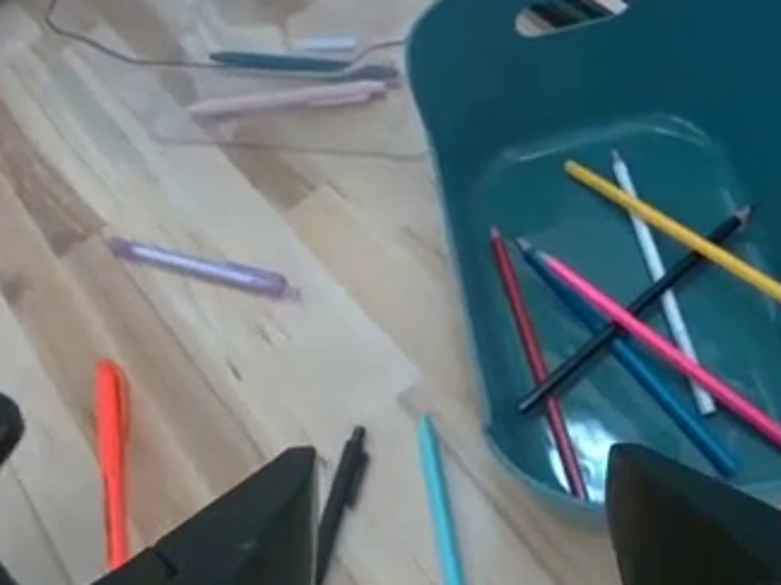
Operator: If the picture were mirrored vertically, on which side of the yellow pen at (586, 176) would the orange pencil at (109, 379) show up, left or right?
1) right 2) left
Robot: 2
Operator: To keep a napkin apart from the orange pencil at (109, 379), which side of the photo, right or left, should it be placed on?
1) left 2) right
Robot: 2
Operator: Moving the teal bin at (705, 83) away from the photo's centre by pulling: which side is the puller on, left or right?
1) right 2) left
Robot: 1
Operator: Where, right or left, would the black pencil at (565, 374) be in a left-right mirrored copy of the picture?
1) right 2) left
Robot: 2
